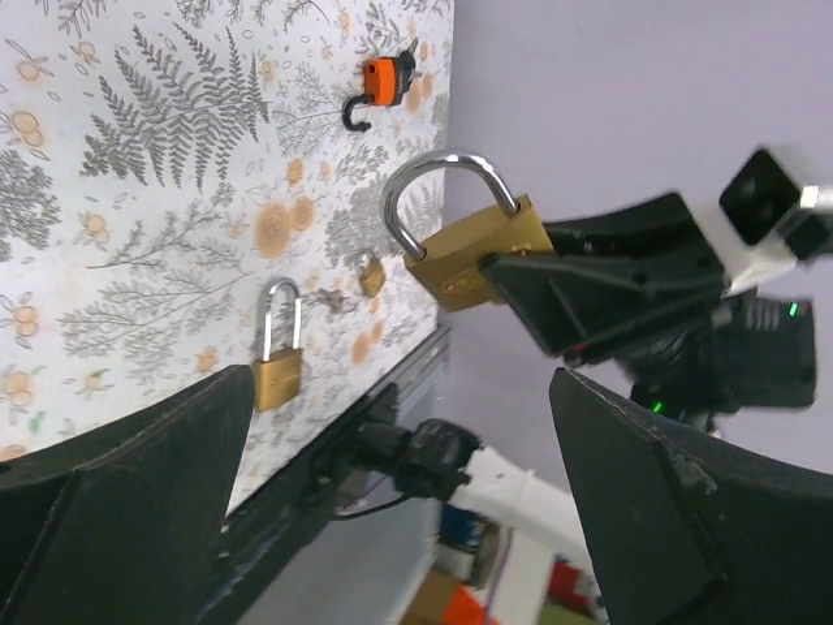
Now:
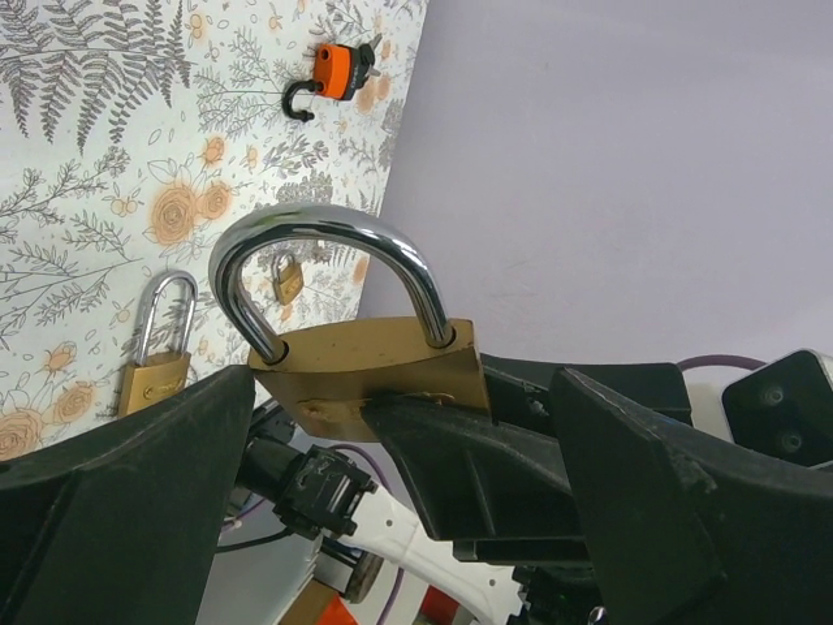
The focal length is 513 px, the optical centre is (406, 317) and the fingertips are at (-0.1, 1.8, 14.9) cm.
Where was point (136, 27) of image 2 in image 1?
[225, 84]
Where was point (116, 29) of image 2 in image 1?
[211, 89]
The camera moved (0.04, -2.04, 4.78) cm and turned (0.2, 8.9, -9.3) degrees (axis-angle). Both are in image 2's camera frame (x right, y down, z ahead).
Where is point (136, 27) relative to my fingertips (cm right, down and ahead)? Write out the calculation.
Match in image 1: (225, 84)
Lens distortion: small, but the point shifts too little to triangulate reliably
Depth by eye ≈ 28.0 cm
Right of the camera ≈ -15.0 cm
Down from the camera ≈ -16.0 cm
From the fingertips = (right, down, depth) - fingertips = (-15.0, -16.0, 28.0) - (-0.1, 1.8, 14.9) = (-14.9, -17.8, 13.1) cm
If I closed now, would that point be between the fingertips? no
